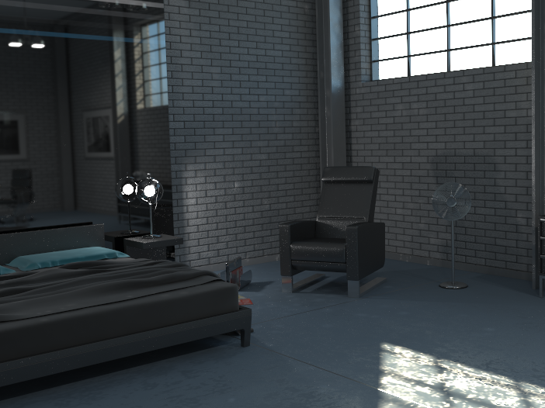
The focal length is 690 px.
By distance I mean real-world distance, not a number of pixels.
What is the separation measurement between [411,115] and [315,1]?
182cm

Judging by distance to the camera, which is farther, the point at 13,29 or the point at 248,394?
the point at 13,29

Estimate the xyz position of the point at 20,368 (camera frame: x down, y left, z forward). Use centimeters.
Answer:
(87, 132, 370)

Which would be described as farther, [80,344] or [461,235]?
[461,235]

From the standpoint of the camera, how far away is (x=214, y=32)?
7221mm

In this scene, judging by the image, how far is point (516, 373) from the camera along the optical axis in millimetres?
3879

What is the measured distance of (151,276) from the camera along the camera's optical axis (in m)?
4.79

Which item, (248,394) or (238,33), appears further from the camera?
(238,33)

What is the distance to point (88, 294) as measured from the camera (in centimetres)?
432

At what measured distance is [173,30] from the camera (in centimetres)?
693

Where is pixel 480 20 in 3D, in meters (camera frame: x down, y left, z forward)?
(-1.82, -2.06, 6.70)

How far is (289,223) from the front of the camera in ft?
20.4

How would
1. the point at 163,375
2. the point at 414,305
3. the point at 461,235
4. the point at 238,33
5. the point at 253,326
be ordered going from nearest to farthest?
the point at 163,375 → the point at 253,326 → the point at 414,305 → the point at 461,235 → the point at 238,33

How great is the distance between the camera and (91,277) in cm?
462

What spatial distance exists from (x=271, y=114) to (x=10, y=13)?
2.93 m

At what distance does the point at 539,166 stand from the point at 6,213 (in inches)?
180

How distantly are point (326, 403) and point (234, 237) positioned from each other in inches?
160

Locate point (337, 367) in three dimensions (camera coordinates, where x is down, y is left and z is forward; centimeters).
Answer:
(98, -39, 413)

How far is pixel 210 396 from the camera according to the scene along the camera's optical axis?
3744 millimetres

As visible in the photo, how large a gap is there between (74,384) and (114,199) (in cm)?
270

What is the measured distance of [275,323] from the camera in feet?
17.0

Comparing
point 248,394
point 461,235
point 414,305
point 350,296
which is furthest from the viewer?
point 461,235

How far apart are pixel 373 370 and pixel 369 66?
4677 mm
